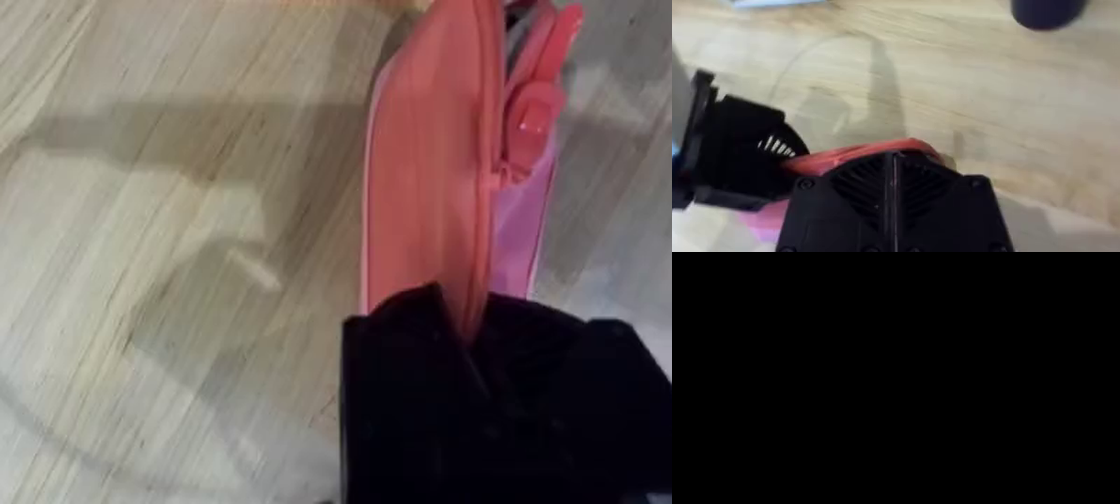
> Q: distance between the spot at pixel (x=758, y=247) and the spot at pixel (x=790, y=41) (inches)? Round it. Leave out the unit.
11
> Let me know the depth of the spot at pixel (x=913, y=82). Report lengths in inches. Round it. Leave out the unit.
16
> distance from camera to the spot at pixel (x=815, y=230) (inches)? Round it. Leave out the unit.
5
